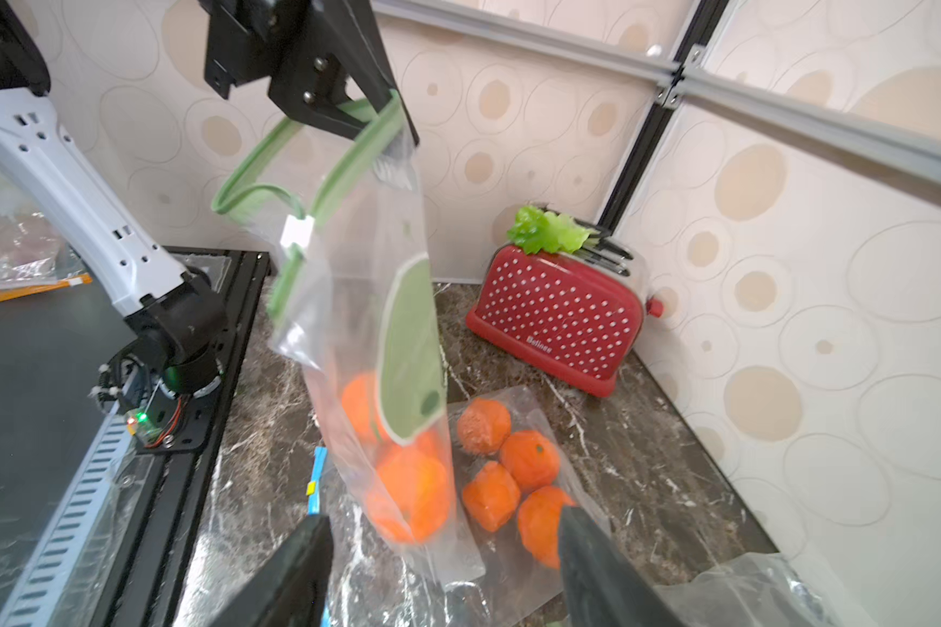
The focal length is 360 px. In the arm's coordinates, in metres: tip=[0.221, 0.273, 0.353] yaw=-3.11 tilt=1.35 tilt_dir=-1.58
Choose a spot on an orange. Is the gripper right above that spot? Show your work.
Orange: at (490, 496)
Where the gripper would land: below the image
Gap right in the image ~ 0.109 m
Gap up in the image ~ 0.159 m
Image right, in the arm's axes = (cos(yaw), sin(yaw)) = (cos(-3.11), sin(-3.11)) = (-1.000, -0.032)
Image up, in the arm's axes = (-sin(yaw), cos(yaw)) = (0.032, -1.000)
Move = gap right * image right + gap up * image up = 0.109 * (-1.000, -0.032) + 0.159 * (0.032, -1.000) = (-0.104, -0.162) m
New position = tip + move = (0.221, 0.273) + (-0.104, -0.162) = (0.117, 0.111) m
Distance to move = sqrt((-0.104)**2 + (-0.162)**2) = 0.193 m
Lined up (within 0.02 m)? 0.193 >= 0.02, so no
